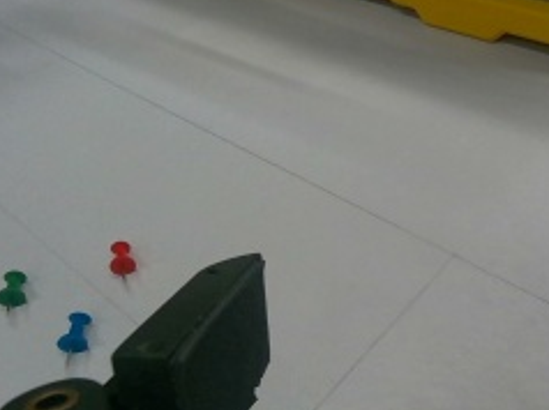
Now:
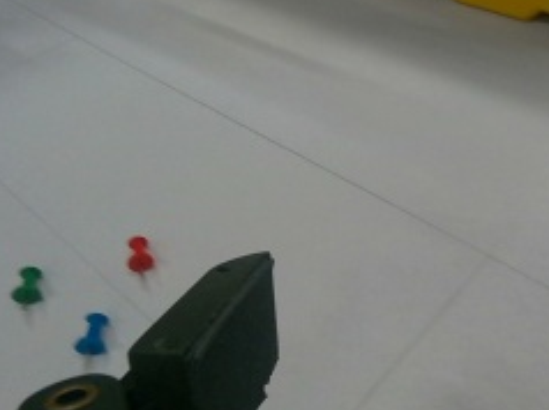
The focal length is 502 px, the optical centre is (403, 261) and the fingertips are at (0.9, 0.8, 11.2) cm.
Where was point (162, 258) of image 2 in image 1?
[144, 262]
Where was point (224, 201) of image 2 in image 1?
[205, 208]
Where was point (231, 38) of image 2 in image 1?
[213, 58]
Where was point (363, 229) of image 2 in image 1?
[336, 232]
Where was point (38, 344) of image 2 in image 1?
[21, 344]
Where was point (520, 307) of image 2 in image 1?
[482, 301]
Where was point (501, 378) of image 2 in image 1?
[464, 366]
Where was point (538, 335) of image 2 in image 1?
[499, 326]
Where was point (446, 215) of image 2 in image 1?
[414, 219]
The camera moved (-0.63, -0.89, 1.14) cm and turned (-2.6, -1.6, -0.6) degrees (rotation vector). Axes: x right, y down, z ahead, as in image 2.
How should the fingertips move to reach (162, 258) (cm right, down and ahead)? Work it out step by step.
Same point in image 1: (144, 262)
Lens distortion: small
With the camera's turn undone = (144, 262) rotated by (2.6, 1.6, 0.6) degrees = (161, 237)
Shift in y = 237 - 258 = -21 px
Pixels from centre = 237 - 261 = -24 px
Depth = (focal length * move down - pixels from centre * move ahead) / shift = (502 * (-0.89) - (-24) * 1.14) / (-21) = (-446.78 - (-27.36)) / (-21) = -419.42 / (-21) = 20.0 cm
Right of the camera = (x - centre x) * depth / focal length = (162 - 403) * 20.0 / 502 = -9.6 cm
Down from the camera = (y - centre y) * depth / focal length = (258 - 261) * 20.0 / 502 = -0.1 cm
From the fingertips = (right, down, depth) - fingertips = (-9.6, -0.1, 20.0) - (0.9, 0.8, 11.2) = (-10.5, -0.9, 8.8) cm
If I closed now, would that point be between the fingertips? no
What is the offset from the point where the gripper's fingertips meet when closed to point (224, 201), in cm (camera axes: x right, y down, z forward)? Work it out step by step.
Same point in image 1: (205, 208)
Lens distortion: small
With the camera's turn undone = (205, 208) rotated by (2.6, 1.6, 0.6) degrees = (221, 184)
Shift in y = 184 - 201 = -17 px
Pixels from centre = 184 - 261 = -77 px
Depth = (focal length * move down - pixels from centre * move ahead) / shift = (502 * (-0.89) - (-77) * 1.14) / (-17) = (-446.78 - (-87.78)) / (-17) = -359 / (-17) = 21.1 cm
Right of the camera = (x - centre x) * depth / focal length = (224 - 403) * 21.1 / 502 = -7.5 cm
Down from the camera = (y - centre y) * depth / focal length = (201 - 261) * 21.1 / 502 = -2.5 cm
From the fingertips = (right, down, depth) - fingertips = (-7.5, -2.5, 21.1) - (0.9, 0.8, 11.2) = (-8.4, -3.3, 9.9) cm
If I closed now, would that point be between the fingertips? no
